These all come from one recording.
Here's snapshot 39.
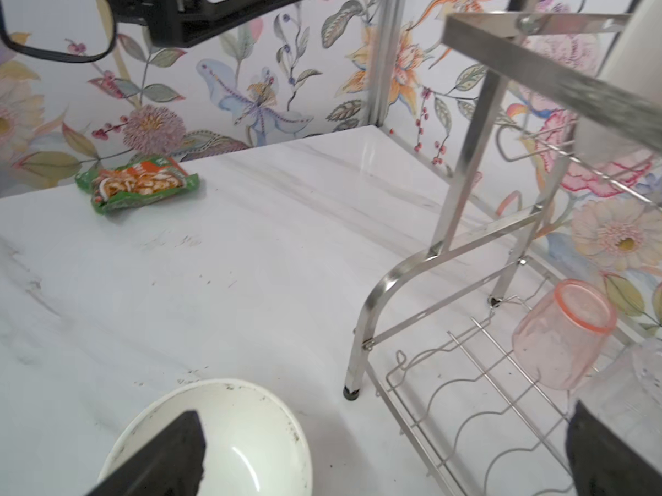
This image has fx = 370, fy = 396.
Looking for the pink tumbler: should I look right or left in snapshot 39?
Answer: Right
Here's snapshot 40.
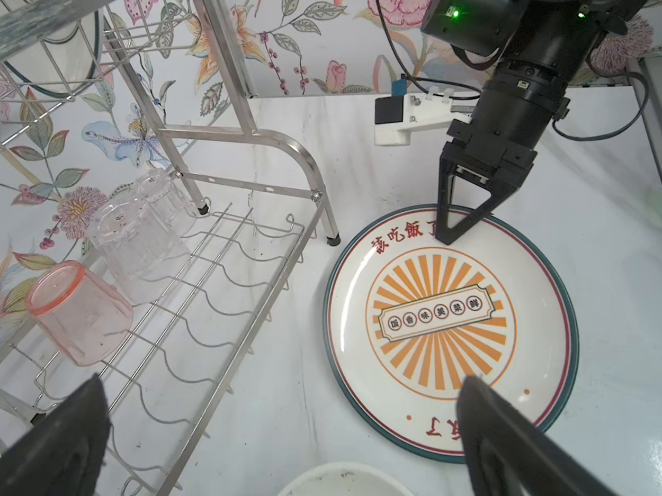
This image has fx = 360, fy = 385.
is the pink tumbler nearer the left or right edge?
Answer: Left
